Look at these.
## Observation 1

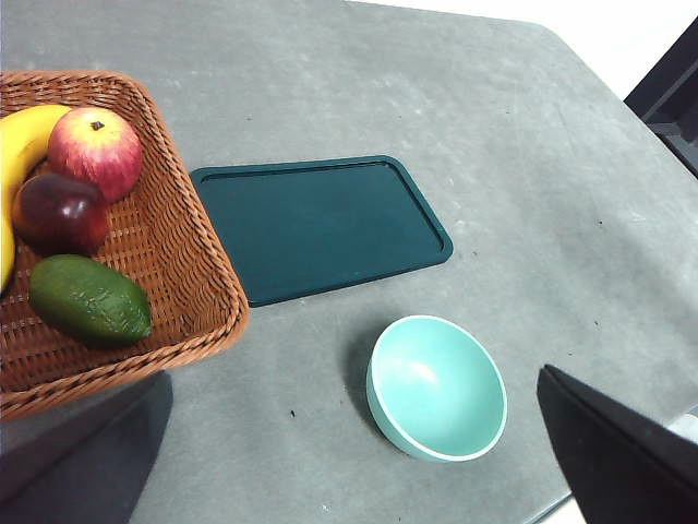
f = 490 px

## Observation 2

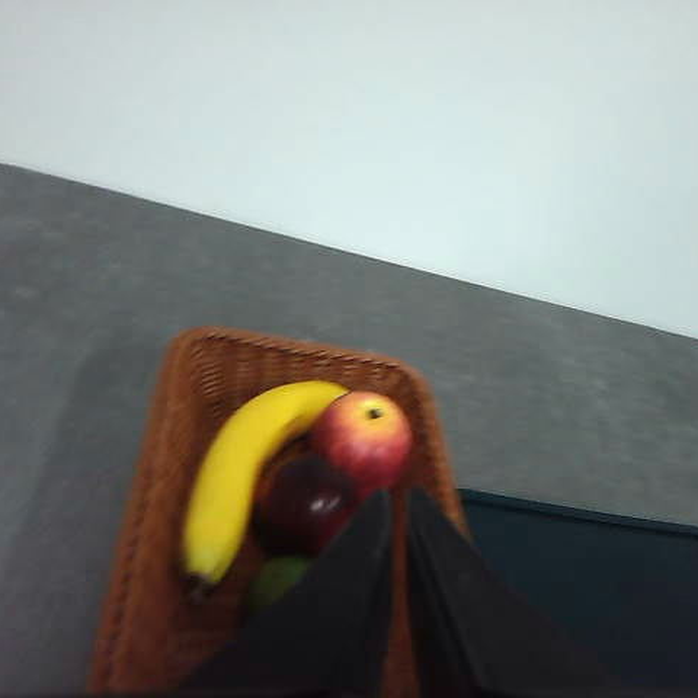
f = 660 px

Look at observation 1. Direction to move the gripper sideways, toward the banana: left.
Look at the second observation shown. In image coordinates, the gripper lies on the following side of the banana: right.
